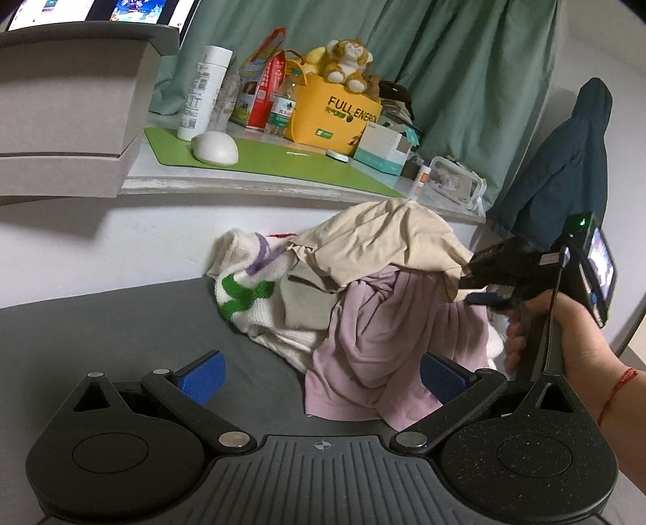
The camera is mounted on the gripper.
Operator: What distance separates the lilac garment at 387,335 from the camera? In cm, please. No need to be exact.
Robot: 31 centimeters
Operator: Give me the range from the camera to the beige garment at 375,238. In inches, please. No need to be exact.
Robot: 13 inches
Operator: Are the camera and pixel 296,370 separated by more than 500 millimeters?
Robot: no
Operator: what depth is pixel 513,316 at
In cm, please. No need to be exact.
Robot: 24 centimeters
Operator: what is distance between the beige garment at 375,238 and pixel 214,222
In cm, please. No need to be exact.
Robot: 20 centimeters
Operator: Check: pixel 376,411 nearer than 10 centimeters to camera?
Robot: no
